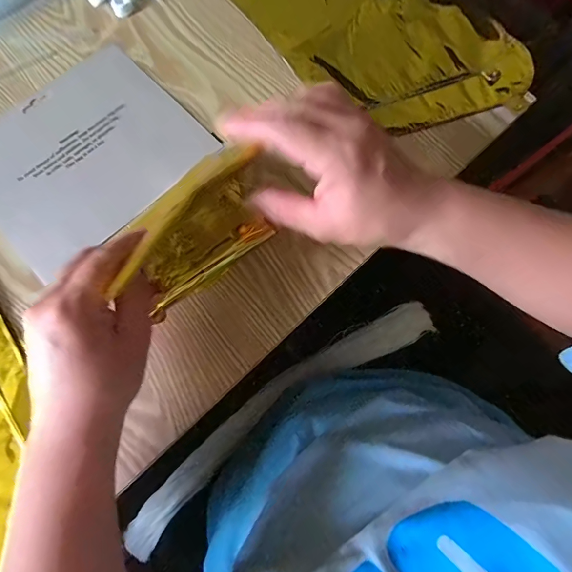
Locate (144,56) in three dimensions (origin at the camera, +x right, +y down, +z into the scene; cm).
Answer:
(-14.1, -22.9, 37.8)

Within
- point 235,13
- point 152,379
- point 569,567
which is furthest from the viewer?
point 235,13

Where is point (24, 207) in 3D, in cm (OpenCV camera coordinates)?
(-22.7, -6.8, 32.9)

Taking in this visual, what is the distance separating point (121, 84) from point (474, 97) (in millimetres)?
344

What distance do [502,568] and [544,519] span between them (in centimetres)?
2.8

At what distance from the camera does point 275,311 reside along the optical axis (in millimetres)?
318

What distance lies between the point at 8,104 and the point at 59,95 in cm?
4.8

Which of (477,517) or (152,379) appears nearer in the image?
(477,517)

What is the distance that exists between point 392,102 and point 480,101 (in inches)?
3.33

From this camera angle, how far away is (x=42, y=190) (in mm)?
333

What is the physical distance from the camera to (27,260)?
0.318 m

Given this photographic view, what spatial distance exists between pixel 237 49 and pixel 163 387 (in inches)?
13.01

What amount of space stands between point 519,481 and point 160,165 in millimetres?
335

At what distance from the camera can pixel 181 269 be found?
316 mm

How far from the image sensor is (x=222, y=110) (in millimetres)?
363

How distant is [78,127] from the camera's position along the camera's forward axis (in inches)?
13.88

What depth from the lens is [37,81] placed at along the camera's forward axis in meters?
0.365

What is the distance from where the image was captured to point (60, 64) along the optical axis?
372 millimetres

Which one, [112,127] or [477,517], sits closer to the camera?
[477,517]

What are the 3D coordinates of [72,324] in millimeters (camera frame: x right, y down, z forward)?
(-113, 20, 204)

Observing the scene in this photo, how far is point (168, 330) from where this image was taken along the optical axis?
1.016 feet

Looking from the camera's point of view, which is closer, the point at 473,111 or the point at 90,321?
the point at 90,321

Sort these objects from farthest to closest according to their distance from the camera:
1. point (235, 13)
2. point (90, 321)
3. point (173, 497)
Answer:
point (173, 497) → point (235, 13) → point (90, 321)
